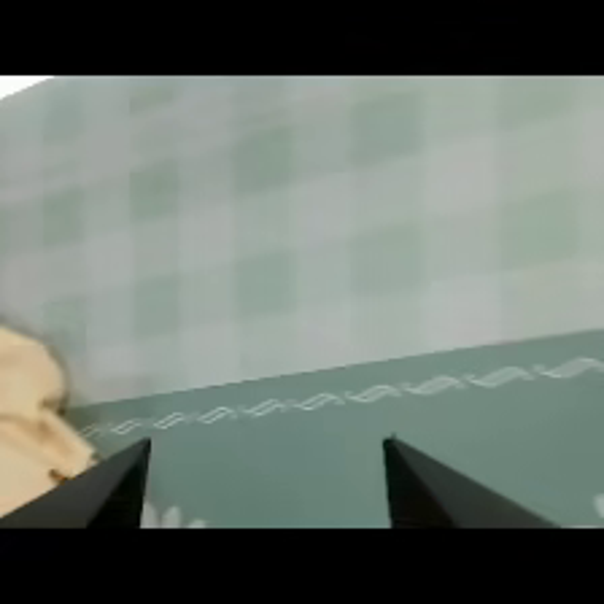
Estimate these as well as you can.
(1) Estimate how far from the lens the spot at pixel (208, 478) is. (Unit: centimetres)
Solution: 40.6 centimetres from the camera.
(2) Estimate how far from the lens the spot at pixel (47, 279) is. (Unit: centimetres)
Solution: 45.9 centimetres from the camera.
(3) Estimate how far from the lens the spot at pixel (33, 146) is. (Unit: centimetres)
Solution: 46.6 centimetres from the camera.
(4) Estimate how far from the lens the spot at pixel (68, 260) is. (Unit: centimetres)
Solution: 45.2 centimetres from the camera.
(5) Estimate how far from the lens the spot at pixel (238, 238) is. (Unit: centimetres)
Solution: 40.0 centimetres from the camera.
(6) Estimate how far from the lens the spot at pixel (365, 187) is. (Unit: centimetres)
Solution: 36.7 centimetres from the camera.
